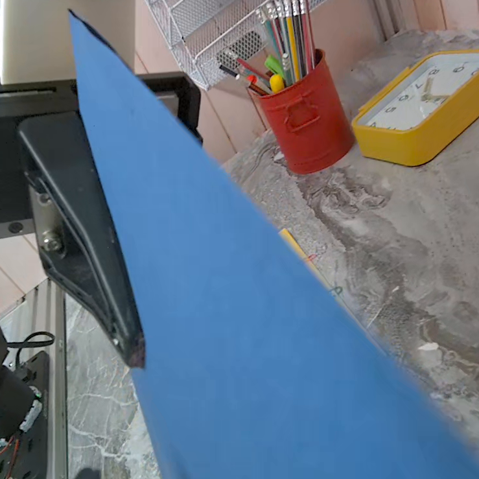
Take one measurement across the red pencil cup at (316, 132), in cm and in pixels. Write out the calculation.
True size ~ 11.2 cm
Edge pixels: (292, 85), (333, 163)
Size in pixels = sqrt((333 - 292)**2 + (163 - 85)**2) = 88 px
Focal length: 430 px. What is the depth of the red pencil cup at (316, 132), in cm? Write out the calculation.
Depth = focal length * true size / size in pixels = 430 * 11.2 / 88 = 54.7 cm
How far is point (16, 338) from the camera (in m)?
0.72
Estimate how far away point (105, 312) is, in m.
0.11
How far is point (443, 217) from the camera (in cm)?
40.6
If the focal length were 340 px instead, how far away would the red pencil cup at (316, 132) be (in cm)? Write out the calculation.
Depth = focal length * true size / size in pixels = 340 * 11.2 / 88 = 43.3 cm
